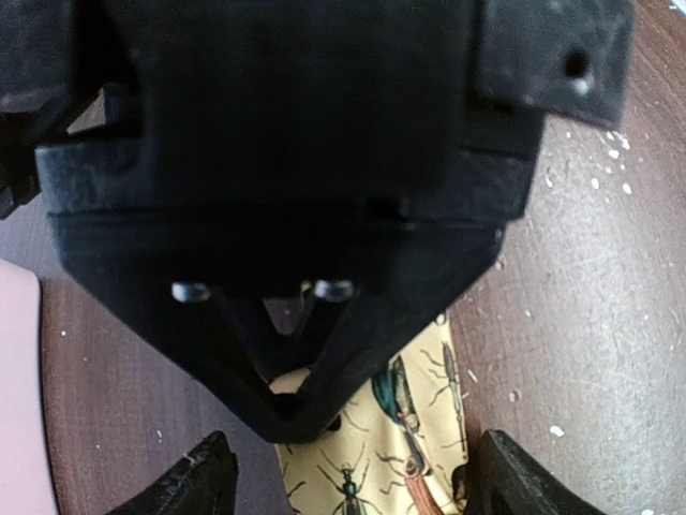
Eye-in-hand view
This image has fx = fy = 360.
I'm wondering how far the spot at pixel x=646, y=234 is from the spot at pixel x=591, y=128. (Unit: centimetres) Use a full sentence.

In the real scene, the spot at pixel x=591, y=128 and the spot at pixel x=646, y=234 are separated by 4.7 centimetres, point to point.

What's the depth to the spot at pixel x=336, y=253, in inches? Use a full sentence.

The camera is separated from the spot at pixel x=336, y=253 by 1.7 inches.

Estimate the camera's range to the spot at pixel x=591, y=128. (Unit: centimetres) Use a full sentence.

The distance between the lens and the spot at pixel x=591, y=128 is 11.4 centimetres.

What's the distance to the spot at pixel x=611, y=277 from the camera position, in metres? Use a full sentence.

The depth of the spot at pixel x=611, y=277 is 0.100 metres.

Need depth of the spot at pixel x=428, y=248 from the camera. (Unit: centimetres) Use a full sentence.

From the lens, the spot at pixel x=428, y=248 is about 4.6 centimetres away.

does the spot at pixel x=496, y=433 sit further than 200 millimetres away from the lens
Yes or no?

no

